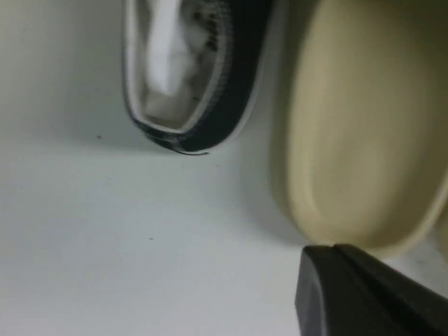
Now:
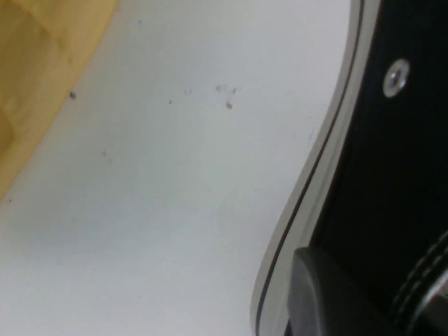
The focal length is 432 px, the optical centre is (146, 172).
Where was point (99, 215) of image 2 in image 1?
[42, 35]
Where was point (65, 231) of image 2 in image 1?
[15, 57]
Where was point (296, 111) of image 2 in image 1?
out of view
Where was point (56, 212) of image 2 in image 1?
[5, 41]
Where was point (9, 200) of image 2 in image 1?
out of view
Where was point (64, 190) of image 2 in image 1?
[9, 19]
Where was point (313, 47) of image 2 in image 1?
out of view
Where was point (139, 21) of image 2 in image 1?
out of view
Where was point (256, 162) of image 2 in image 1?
out of view
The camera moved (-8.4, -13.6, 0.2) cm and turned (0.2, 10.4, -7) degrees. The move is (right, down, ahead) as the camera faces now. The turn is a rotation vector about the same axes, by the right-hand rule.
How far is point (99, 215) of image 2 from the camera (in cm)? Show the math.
Match in image 1: (42, 35)
Lens distortion: small
Corrected for the turn = (42, 35) rotated by (-0.2, -10.4, 7) degrees = (-26, 11)
Parallax in y = 11 - 215 = -204 px
Pixels from centre = 11 - 172 = -161 px
Depth = (focal length × move down - pixels from centre × move ahead) / parallax = (432 × (-13.6) - (-161) × 0.2) / (-204) = (-5875.2 - (-32.2)) / (-204) = -5843 / (-204) = 28.6 cm
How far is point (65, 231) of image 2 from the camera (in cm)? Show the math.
Match in image 1: (15, 57)
Lens distortion: small
Corrected for the turn = (15, 57) rotated by (-0.2, -10.4, 7) degrees = (-60, 29)
Parallax in y = 29 - 231 = -202 px
Pixels from centre = 29 - 172 = -143 px
Depth = (focal length × move down - pixels from centre × move ahead) / parallax = (432 × (-13.6) - (-143) × 0.2) / (-202) = (-5875.2 - (-28.6)) / (-202) = -5846.6 / (-202) = 28.9 cm
